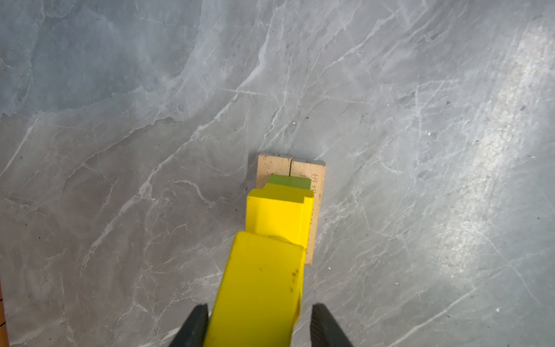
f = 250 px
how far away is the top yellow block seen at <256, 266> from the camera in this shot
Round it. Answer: 9 cm
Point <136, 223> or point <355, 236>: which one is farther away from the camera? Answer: point <136, 223>
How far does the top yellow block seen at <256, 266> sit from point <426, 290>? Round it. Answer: 17 cm
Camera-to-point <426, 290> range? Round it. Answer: 20 cm
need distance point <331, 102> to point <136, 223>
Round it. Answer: 21 cm
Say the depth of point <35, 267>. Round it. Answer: 27 cm
